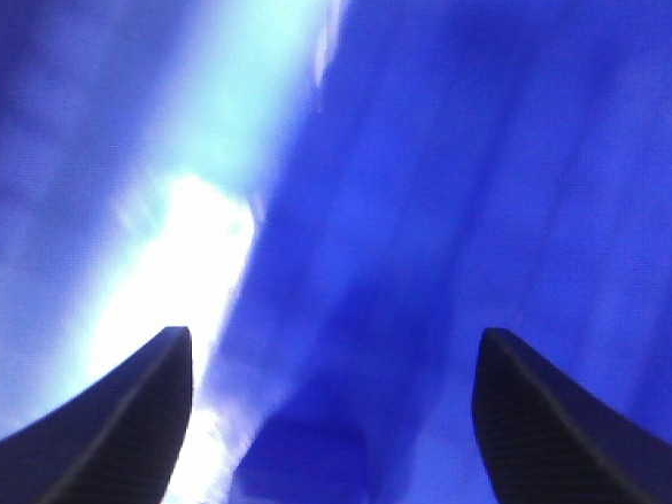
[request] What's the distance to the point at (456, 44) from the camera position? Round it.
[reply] About 0.25 metres.
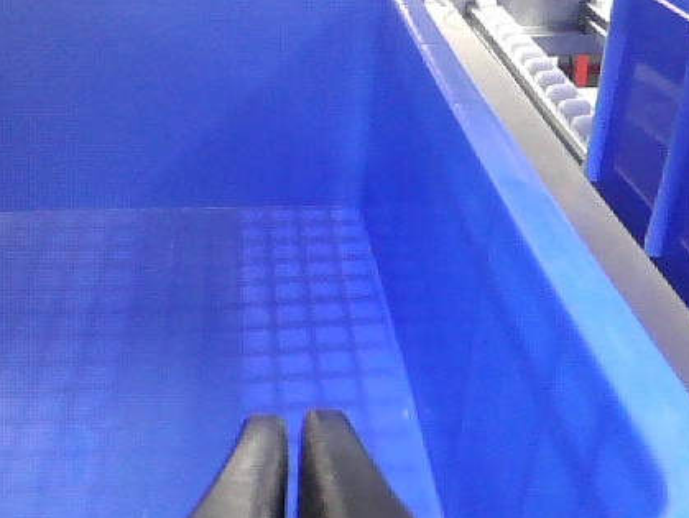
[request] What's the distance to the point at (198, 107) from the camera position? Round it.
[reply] About 0.52 metres.
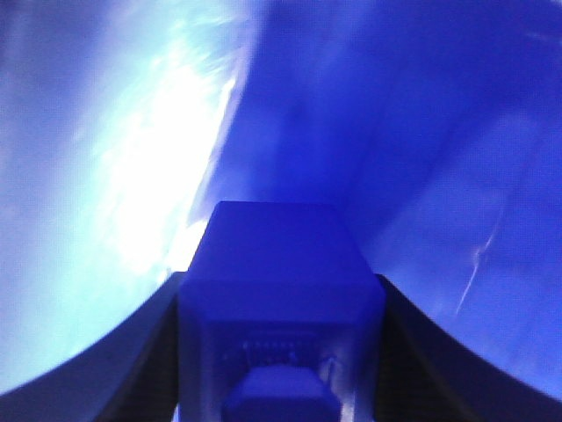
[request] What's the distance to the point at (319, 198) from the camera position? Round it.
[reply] About 0.20 metres.
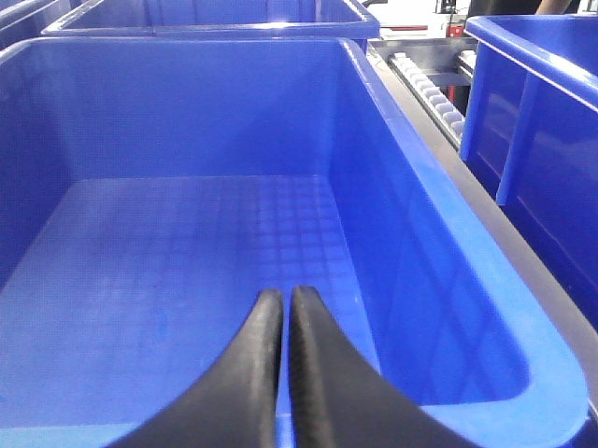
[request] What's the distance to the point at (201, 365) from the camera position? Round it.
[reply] About 0.33 metres.
